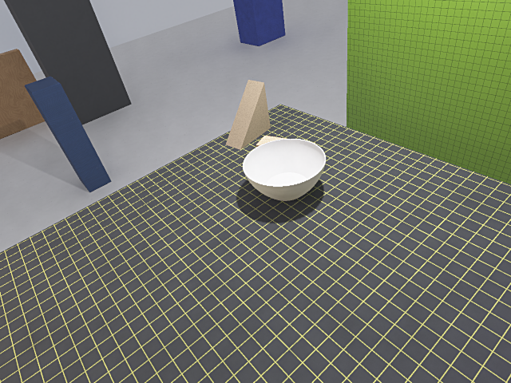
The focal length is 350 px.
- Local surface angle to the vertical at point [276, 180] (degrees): 90 degrees
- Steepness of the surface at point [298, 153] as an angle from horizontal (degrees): 63 degrees
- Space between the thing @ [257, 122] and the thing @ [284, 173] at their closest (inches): 5 inches
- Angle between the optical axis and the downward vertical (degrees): 52 degrees
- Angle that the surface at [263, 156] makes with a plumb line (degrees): 24 degrees
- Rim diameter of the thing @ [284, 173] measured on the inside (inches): 6 inches
